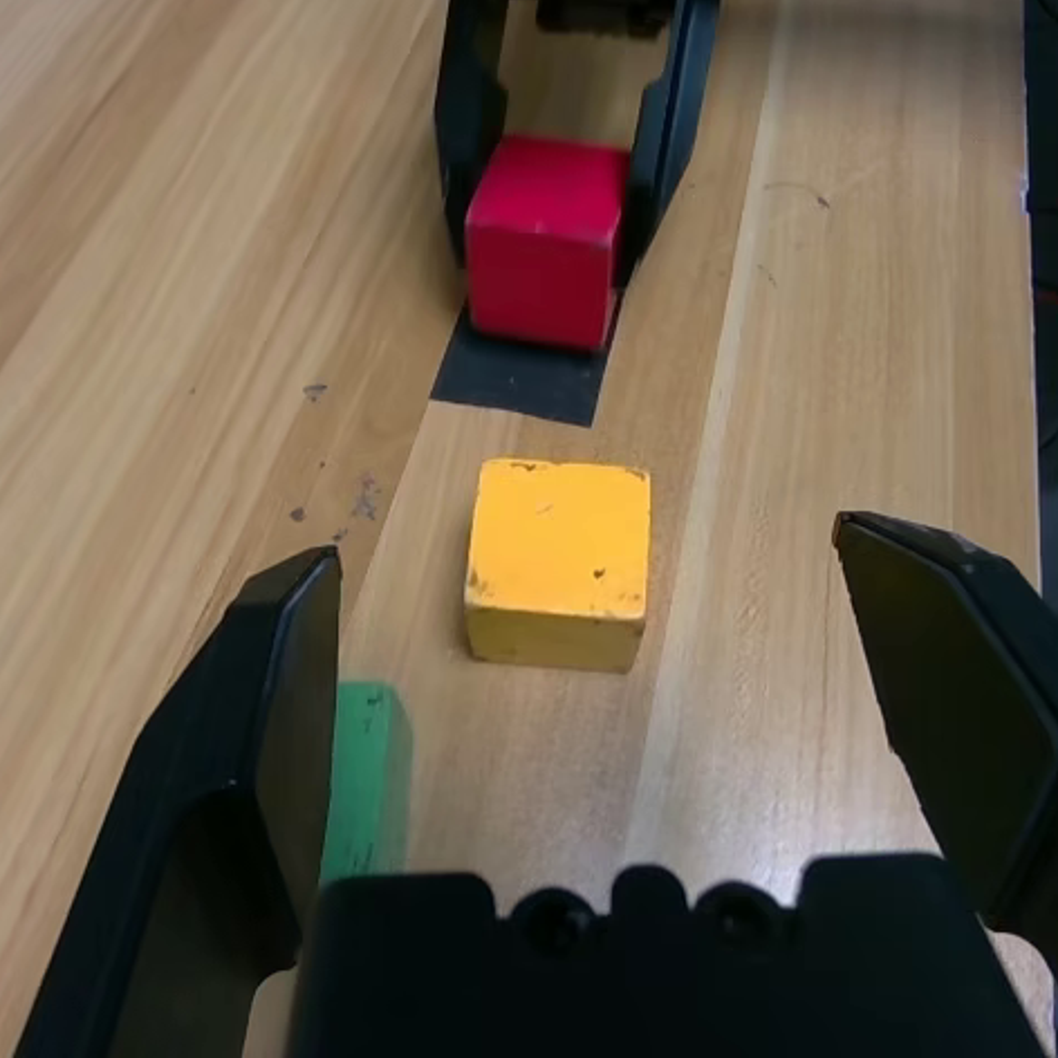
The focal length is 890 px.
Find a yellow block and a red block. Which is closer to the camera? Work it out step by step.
Yellow block: at (559, 530), depth ≈ 20.3 cm
Red block: at (543, 218), depth ≈ 23.5 cm
Compare the depths: 20.3 < 23.5
Closer: yellow block
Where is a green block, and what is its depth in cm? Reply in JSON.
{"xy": [364, 843], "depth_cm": 17.0}
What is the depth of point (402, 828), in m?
0.200
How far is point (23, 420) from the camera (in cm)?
26.9
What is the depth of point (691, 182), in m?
0.306
